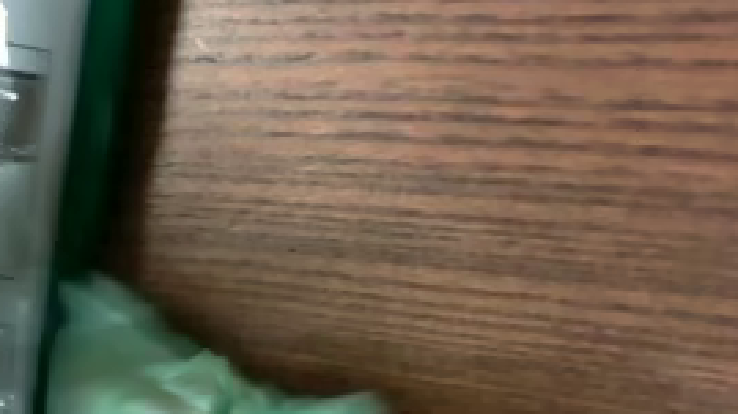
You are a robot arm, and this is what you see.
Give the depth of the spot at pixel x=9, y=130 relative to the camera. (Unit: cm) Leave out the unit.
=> 14.0
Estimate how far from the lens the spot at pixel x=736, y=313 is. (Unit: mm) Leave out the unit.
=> 122
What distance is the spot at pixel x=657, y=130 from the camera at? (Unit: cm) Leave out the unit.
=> 12.3
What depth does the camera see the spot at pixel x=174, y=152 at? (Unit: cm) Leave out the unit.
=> 14.7
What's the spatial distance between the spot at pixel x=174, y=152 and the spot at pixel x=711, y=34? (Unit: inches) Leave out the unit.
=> 3.1
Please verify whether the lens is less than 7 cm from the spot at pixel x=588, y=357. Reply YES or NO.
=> NO
